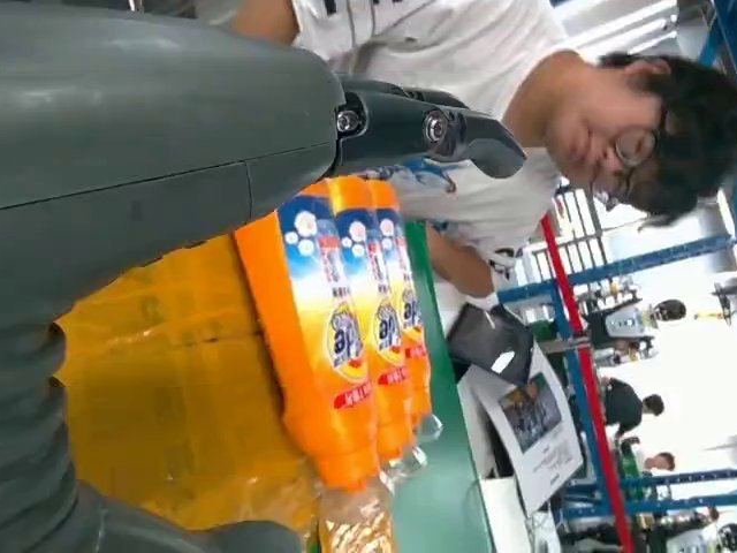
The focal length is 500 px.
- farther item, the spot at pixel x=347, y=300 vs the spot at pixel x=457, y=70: spot at pixel x=457, y=70
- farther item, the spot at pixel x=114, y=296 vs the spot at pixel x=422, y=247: spot at pixel x=422, y=247
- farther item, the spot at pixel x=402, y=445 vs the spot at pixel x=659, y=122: spot at pixel x=659, y=122
